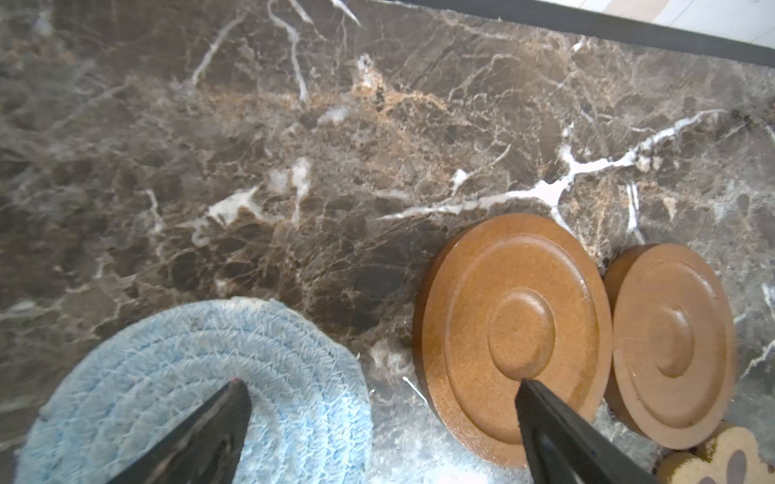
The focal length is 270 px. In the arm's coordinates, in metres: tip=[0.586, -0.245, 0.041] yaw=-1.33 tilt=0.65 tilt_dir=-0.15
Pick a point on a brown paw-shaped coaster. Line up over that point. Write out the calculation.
Brown paw-shaped coaster: pixel (690, 469)
Spot straight below the gripper: (368, 381)
Gap right in the image: about 0.194 m
Gap up in the image: about -0.064 m
Image right, in the arm's axes = (cos(yaw), sin(yaw)) = (cos(-1.33), sin(-1.33)) = (0.238, -0.971)
Image up, in the arm's axes = (-sin(yaw), cos(yaw)) = (0.971, 0.238)
Move = gap right * image right + gap up * image up = 0.194 * (0.238, -0.971) + (-0.064) * (0.971, 0.238) = (-0.016, -0.204) m
Target = tip + move = (0.586, -0.245) + (-0.016, -0.204) = (0.570, -0.449) m
Length of the move = sqrt((-0.016)^2 + (-0.204)^2) = 0.205 m
Lined up before the move (within 0.02 m)? 0.205 >= 0.02, so no
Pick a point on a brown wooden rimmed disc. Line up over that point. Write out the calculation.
Brown wooden rimmed disc: pixel (512, 313)
Spot straight below the gripper: (368, 381)
Gap right in the image: about 0.073 m
Gap up in the image: about 0.023 m
Image right, in the arm's axes = (cos(yaw), sin(yaw)) = (cos(-1.33), sin(-1.33)) = (0.238, -0.971)
Image up, in the arm's axes = (-sin(yaw), cos(yaw)) = (0.971, 0.238)
Move = gap right * image right + gap up * image up = 0.073 * (0.238, -0.971) + 0.023 * (0.971, 0.238) = (0.040, -0.065) m
Target = tip + move = (0.586, -0.245) + (0.040, -0.065) = (0.626, -0.310) m
Length of the move = sqrt(0.040^2 + (-0.065)^2) = 0.076 m
Lined up before the move (within 0.02 m)? 0.076 >= 0.02, so no
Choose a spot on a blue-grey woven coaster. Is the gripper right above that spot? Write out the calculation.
Blue-grey woven coaster: pixel (151, 374)
Spot straight below the gripper: (368, 381)
Gap right in the image: about -0.076 m
Gap up in the image: about 0.009 m
Image right, in the arm's axes = (cos(yaw), sin(yaw)) = (cos(-1.33), sin(-1.33)) = (0.238, -0.971)
Image up, in the arm's axes = (-sin(yaw), cos(yaw)) = (0.971, 0.238)
Move = gap right * image right + gap up * image up = -0.076 * (0.238, -0.971) + 0.009 * (0.971, 0.238) = (-0.009, 0.076) m
Target = tip + move = (0.586, -0.245) + (-0.009, 0.076) = (0.577, -0.169) m
Length of the move = sqrt((-0.009)^2 + 0.076^2) = 0.077 m
Lined up (within 0.02 m)? 0.077 >= 0.02, so no
